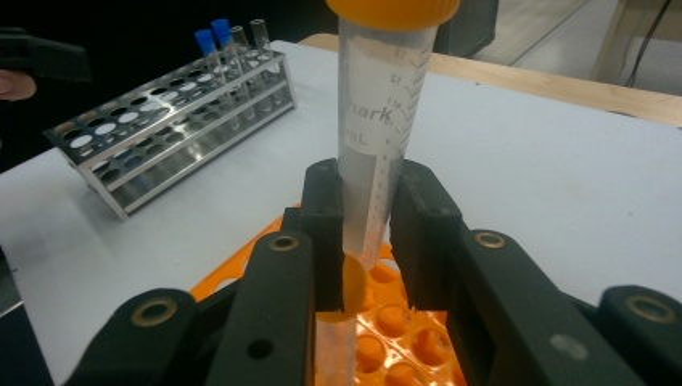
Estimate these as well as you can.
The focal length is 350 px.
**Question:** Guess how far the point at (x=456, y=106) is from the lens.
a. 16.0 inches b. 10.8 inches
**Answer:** a. 16.0 inches

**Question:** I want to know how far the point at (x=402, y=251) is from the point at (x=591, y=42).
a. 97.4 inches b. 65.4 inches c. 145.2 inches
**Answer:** a. 97.4 inches

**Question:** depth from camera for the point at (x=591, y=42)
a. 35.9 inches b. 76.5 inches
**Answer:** b. 76.5 inches

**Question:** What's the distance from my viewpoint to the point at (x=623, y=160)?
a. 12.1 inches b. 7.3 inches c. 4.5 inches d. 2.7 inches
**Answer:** a. 12.1 inches

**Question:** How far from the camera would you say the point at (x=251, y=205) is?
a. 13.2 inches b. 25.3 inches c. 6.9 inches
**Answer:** a. 13.2 inches

